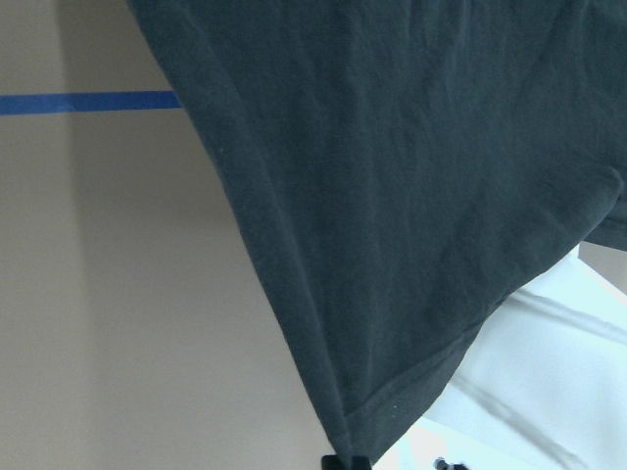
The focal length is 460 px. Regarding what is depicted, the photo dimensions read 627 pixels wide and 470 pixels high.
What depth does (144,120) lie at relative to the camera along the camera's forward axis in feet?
0.867

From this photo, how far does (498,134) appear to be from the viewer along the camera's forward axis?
0.312 metres

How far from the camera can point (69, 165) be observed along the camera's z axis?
0.254 metres

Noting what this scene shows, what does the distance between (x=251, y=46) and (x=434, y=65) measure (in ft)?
0.394

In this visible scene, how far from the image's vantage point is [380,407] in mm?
196

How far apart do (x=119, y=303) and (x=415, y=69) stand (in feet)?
0.753

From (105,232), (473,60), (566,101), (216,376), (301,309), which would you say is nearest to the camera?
(301,309)

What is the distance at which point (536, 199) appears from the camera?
31.9cm

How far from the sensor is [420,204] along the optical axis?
260mm

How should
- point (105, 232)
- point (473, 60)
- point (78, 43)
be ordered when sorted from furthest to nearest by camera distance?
point (473, 60)
point (105, 232)
point (78, 43)

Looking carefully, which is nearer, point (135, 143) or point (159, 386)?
point (135, 143)

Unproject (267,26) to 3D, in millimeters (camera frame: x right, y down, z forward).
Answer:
(-22, -103, 222)

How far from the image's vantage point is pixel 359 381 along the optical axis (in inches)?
7.44

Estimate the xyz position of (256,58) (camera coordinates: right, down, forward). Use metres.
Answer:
(-0.028, -0.086, 0.218)

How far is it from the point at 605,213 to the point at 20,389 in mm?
421

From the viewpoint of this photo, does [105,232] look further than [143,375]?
No

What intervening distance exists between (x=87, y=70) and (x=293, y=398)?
265 mm

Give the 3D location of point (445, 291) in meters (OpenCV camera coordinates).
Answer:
(0.074, 0.030, 0.258)

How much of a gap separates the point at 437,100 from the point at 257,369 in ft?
0.734

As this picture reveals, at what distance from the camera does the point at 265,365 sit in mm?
339

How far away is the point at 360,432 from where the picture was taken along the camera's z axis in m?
0.180

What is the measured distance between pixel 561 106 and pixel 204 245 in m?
0.289

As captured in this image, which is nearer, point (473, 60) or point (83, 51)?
point (83, 51)
